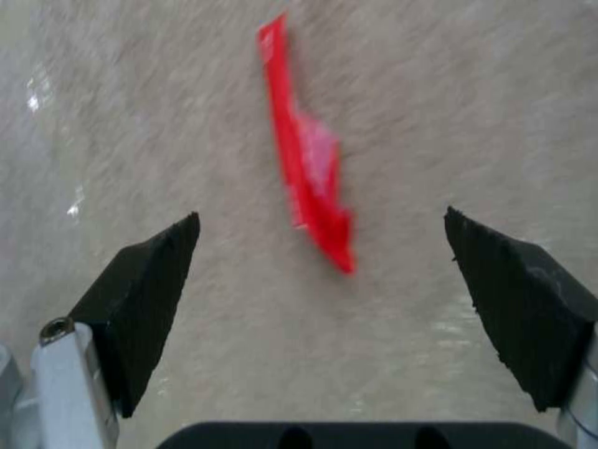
Q1. Tell me how far into the scene the red wrapper strip at (308, 156) sits, measured from the camera. Use a full sentence.
A1. Measured from the camera, the red wrapper strip at (308, 156) is 26.8 cm away.

Q2. Locate the floor with one point.
A2. (467, 93)

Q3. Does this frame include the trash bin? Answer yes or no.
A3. no

Q4. Please report the distance between the lens and the spot at pixel (403, 177). Use a full sentence.
A4. From the viewpoint of this photo, the spot at pixel (403, 177) is 29.2 cm away.

